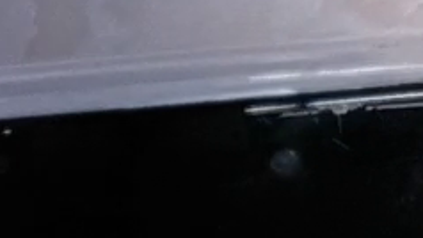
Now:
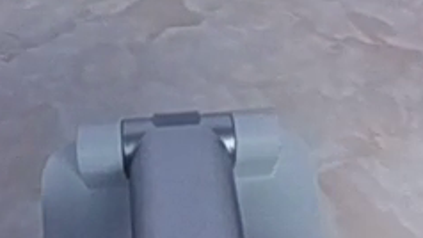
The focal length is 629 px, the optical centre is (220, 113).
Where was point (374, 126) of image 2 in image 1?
out of view
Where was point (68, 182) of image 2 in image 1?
moved
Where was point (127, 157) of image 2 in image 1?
moved
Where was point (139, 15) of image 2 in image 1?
out of view
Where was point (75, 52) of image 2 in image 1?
out of view
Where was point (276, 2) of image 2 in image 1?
out of view
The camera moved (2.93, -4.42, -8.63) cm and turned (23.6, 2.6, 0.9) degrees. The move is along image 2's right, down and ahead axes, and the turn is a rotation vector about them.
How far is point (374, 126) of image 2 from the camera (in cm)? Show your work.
In image 1: out of view, so can't triangulate
Depth ≈ 29.9 cm
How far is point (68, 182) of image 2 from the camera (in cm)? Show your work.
In image 1: it moved, so can't triangulate
Depth ≈ 14.4 cm
